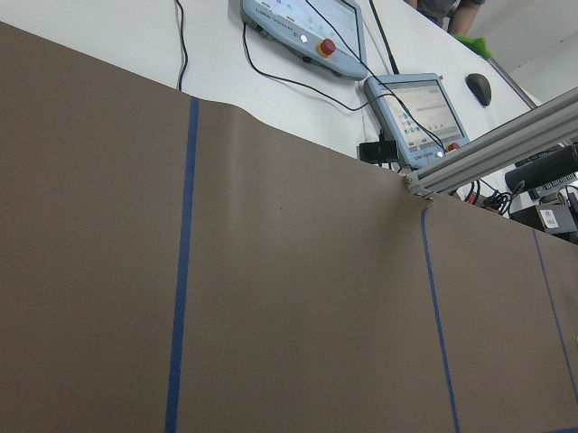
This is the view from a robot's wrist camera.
Camera distance of pixel (405, 168)? -> 863 mm
Compare pixel (509, 277) with pixel (27, 276): which one is closer to the camera? -> Pixel (27, 276)
Pixel (5, 234) vs pixel (470, 228), which is nearer the lens? -> Pixel (5, 234)
